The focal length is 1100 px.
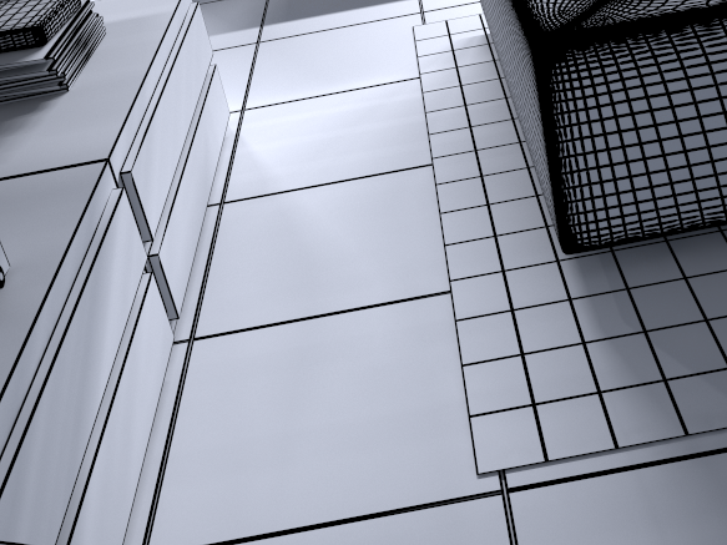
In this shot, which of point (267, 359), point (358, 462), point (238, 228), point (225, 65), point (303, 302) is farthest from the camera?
point (225, 65)

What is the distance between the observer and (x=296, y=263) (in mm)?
2591

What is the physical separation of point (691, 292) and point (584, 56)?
53 centimetres

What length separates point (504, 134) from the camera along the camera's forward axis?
9.61 feet

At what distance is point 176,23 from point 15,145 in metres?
0.74

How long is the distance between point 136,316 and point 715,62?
1202mm

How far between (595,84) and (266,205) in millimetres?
1091

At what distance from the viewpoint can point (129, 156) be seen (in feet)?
7.53

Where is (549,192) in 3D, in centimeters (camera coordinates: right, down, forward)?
(38, -16, 225)

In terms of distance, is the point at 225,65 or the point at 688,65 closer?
the point at 688,65

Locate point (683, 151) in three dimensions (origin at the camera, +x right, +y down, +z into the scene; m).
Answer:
(0.63, -0.24, 2.13)

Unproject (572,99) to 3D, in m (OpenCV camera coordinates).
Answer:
(0.40, -0.33, 2.06)

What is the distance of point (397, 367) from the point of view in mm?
2184

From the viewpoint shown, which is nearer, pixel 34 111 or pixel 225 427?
pixel 225 427

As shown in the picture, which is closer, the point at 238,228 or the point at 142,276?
the point at 142,276

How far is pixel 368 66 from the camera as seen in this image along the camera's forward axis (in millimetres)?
3542

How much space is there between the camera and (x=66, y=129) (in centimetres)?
236

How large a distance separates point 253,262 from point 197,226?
0.18m

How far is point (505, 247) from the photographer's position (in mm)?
2456

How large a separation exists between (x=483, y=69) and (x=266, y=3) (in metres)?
1.33

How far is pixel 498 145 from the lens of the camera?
288 centimetres

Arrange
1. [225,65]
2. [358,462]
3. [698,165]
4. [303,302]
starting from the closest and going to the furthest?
1. [358,462]
2. [698,165]
3. [303,302]
4. [225,65]

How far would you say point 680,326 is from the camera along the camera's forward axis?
2095 millimetres
